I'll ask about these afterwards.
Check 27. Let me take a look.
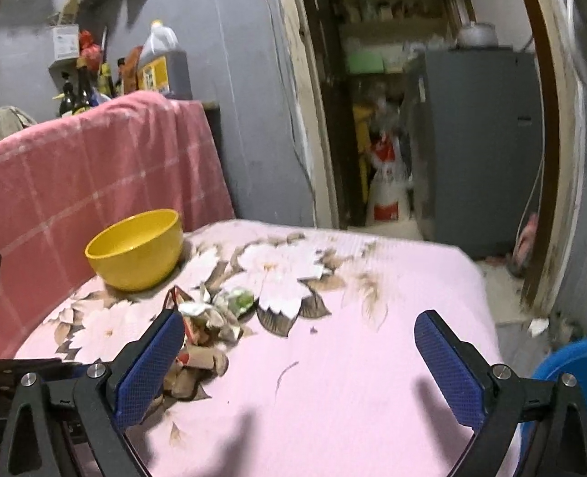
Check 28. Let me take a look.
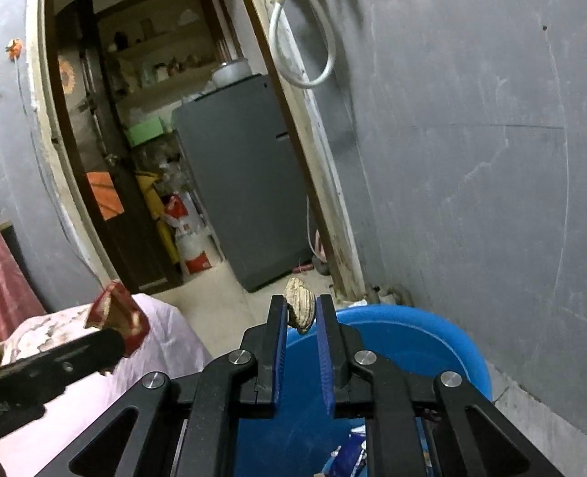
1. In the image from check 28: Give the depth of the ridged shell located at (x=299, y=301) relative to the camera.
The ridged shell located at (x=299, y=301) sits about 12.6 centimeters away.
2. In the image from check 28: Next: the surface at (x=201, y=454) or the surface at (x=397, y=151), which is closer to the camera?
It's the surface at (x=201, y=454).
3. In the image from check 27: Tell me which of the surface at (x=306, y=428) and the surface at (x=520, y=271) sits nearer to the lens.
Closer: the surface at (x=306, y=428)
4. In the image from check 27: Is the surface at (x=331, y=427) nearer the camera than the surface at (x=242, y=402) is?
Yes
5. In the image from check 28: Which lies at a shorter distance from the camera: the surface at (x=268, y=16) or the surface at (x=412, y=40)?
The surface at (x=412, y=40) is closer.
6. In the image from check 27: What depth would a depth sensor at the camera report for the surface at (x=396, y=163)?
The surface at (x=396, y=163) sits about 141.3 centimeters away.
